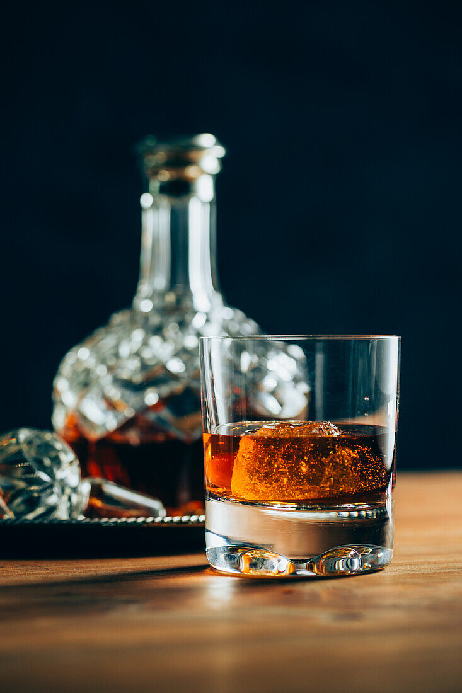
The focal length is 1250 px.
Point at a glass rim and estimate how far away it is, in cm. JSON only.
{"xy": [302, 337], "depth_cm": 51.4}
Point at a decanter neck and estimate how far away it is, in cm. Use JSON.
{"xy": [179, 223], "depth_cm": 72.2}
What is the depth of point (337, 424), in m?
0.513
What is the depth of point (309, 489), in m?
0.505
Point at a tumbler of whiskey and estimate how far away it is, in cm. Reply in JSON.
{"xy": [300, 456], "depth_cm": 50.5}
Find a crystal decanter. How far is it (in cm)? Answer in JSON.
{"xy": [155, 339], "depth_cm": 71.5}
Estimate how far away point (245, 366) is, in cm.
52.0
